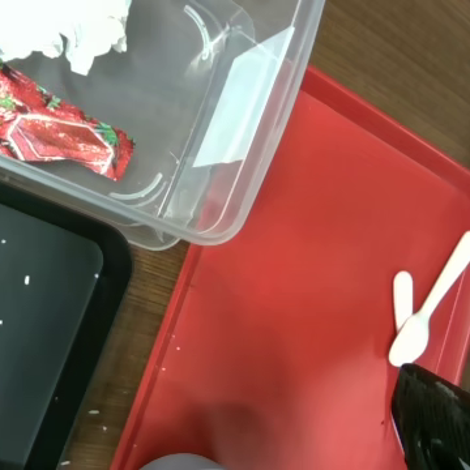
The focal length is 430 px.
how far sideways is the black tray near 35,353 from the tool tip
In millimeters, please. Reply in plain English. The TCP must translate sideways to align with the black tray near 35,353, by 97 millimeters to the left.
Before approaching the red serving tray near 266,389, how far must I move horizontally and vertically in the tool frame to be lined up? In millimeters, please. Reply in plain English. The sideways and vertical offset from the gripper's axis to the red serving tray near 266,389 is 59 millimeters to the right and 179 millimeters down.
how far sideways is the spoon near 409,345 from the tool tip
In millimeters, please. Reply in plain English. The TCP must translate sideways to align with the spoon near 409,345, by 189 millimeters to the right.
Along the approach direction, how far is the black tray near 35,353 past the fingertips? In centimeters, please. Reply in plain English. Looking down the gripper's axis, the fingertips are behind the black tray near 35,353 by 13.4 centimeters.
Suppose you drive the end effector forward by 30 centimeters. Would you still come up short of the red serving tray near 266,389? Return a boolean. false
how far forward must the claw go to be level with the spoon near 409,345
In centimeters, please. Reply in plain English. Looking down the gripper's axis, the fingertips are behind the spoon near 409,345 by 21.6 centimeters.
